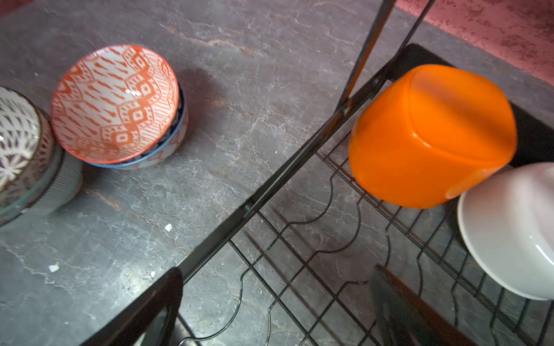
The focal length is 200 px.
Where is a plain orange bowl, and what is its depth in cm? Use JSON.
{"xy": [431, 135], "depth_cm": 14.0}
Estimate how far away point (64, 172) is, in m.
0.177
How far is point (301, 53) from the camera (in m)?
0.307
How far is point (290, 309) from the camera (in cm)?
18.9
